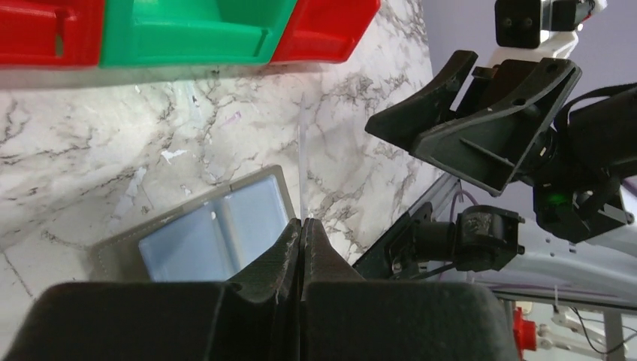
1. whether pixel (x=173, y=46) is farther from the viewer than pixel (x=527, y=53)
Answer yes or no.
no
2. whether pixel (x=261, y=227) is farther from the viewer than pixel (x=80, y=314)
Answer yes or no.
yes
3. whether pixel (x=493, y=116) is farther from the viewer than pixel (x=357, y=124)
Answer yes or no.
no
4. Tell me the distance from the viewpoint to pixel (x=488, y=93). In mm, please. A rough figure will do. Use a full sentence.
Pixel (x=488, y=93) sits 265mm from the camera.
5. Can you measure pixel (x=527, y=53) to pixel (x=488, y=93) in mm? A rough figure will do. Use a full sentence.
Measured point to point, pixel (x=527, y=53) and pixel (x=488, y=93) are 45mm apart.
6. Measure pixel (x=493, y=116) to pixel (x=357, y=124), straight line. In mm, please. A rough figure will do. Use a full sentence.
The direct distance between pixel (x=493, y=116) and pixel (x=357, y=124) works out to 217mm.
